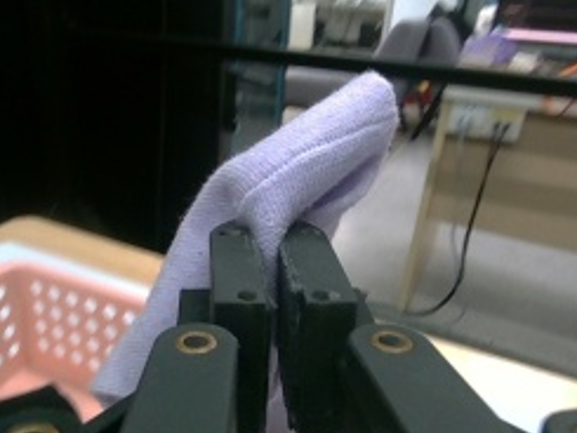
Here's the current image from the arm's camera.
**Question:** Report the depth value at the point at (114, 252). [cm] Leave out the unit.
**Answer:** 54.1

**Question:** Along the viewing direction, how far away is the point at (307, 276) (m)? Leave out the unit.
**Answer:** 0.086

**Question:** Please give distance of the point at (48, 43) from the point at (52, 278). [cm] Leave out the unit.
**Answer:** 122.5

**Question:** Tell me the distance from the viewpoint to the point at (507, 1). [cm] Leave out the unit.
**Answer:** 164.5

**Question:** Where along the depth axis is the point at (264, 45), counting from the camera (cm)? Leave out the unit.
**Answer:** 115.1

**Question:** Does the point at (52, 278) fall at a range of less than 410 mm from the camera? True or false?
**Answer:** True.

